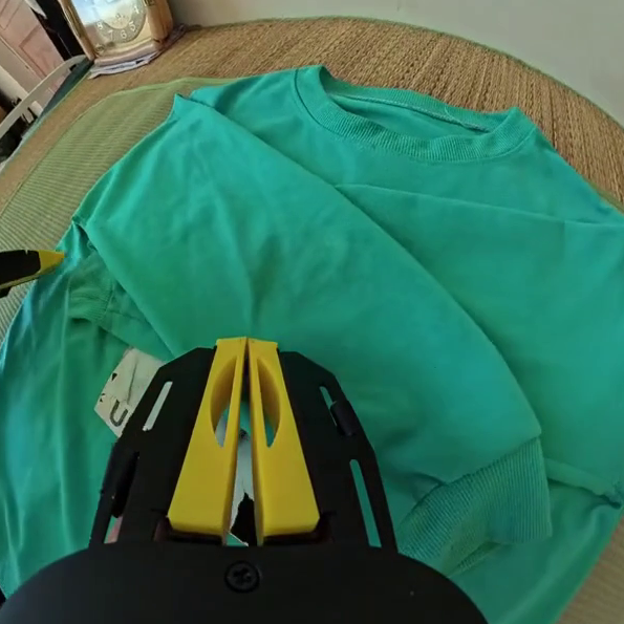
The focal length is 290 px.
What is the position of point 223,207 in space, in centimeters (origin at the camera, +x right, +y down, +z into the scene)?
(-7.1, -9.1, 23.5)

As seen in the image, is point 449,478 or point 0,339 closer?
point 449,478

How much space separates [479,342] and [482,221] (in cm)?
10.5

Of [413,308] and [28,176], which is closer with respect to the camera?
[413,308]

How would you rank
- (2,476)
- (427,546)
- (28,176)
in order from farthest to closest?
(28,176) → (2,476) → (427,546)

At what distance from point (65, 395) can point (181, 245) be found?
0.577 ft

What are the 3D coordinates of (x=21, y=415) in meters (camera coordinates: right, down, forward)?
(-0.300, 0.103, 0.192)

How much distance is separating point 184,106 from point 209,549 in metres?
0.439

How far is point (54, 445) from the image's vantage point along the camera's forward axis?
0.586 feet

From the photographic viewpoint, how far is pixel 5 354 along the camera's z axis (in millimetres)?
217

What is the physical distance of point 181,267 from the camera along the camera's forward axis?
0.215 meters

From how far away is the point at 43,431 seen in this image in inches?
7.28

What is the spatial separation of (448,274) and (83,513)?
342 millimetres

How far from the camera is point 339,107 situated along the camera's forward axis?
260mm

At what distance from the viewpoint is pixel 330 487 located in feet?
0.210

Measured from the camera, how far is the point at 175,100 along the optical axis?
32.5 centimetres

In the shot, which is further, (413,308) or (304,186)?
(304,186)

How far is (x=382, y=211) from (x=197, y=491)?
214 millimetres

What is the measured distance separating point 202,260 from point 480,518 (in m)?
0.254

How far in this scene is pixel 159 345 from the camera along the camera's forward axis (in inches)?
7.85

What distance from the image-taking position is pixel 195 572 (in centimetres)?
3.6

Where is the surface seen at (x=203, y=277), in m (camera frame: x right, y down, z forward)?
(-0.080, -0.027, 0.210)

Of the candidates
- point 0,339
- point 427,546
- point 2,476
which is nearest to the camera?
point 427,546
